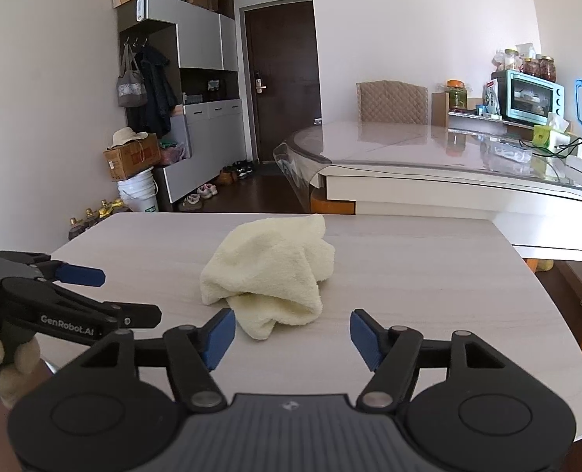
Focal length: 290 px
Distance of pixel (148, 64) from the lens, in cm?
Approximately 193.4cm.

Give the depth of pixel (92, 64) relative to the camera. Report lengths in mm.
I'd say 1500mm.

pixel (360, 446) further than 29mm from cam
Yes.

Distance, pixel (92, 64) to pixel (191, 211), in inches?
roughly 60.5in

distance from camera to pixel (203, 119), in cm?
256.0cm, roughly.

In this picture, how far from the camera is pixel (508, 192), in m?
The camera is 0.376m from pixel (508, 192).

